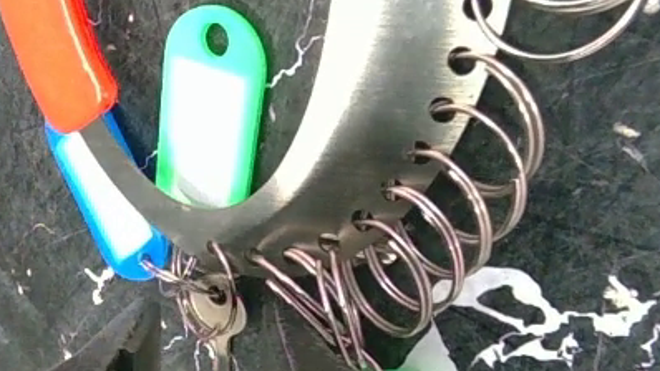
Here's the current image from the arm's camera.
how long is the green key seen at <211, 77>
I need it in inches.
About 1.5 inches, I think.
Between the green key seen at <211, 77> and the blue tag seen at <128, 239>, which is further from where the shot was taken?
The blue tag, by depth.
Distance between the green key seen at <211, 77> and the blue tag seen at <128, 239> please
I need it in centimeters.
4.5 centimeters or so.
